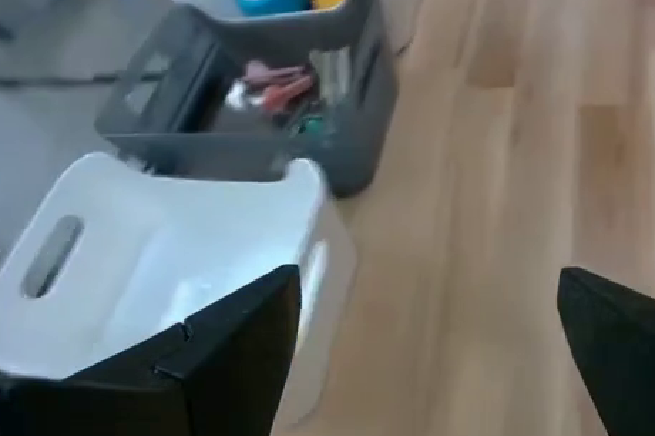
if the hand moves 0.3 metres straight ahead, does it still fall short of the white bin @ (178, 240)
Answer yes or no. no
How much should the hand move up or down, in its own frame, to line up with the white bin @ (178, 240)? down 0.080 metres
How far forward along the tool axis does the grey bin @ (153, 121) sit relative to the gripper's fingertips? 0.271 metres
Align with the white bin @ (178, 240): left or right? left
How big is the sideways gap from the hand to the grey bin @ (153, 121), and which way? left 0.201 metres
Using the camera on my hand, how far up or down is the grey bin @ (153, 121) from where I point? up 0.002 metres
